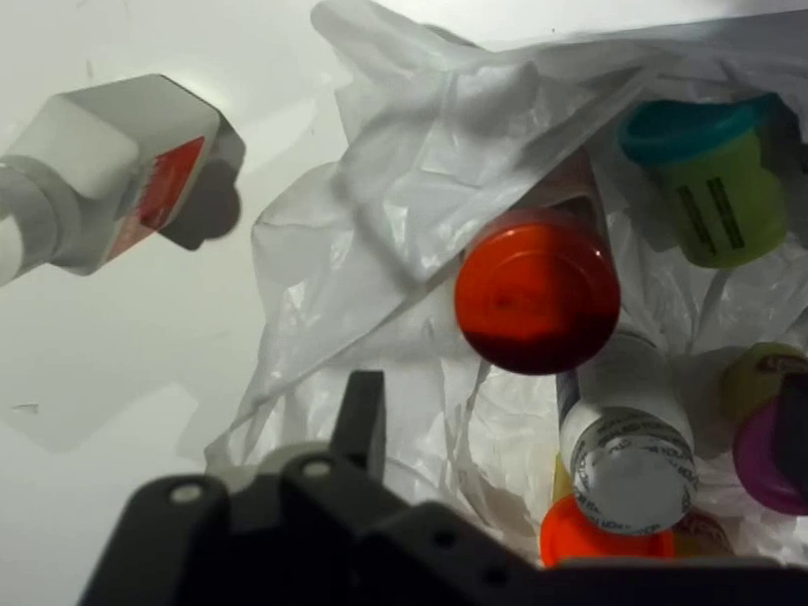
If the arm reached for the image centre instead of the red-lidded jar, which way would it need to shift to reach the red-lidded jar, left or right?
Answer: right
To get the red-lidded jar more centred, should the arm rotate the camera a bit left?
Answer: no
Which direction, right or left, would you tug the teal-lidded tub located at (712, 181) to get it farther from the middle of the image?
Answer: right
